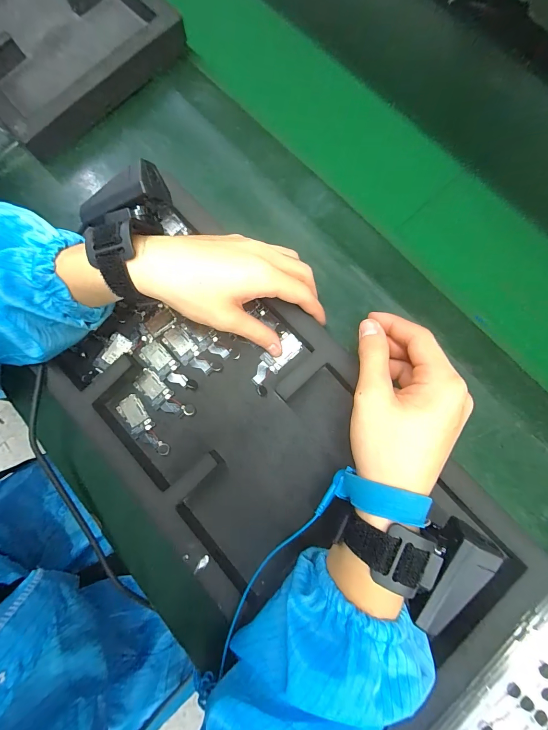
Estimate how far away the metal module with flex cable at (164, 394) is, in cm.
30.0
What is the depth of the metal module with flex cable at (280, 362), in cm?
30.2
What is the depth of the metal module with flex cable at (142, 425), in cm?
29.6
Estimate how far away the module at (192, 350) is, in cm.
30.7
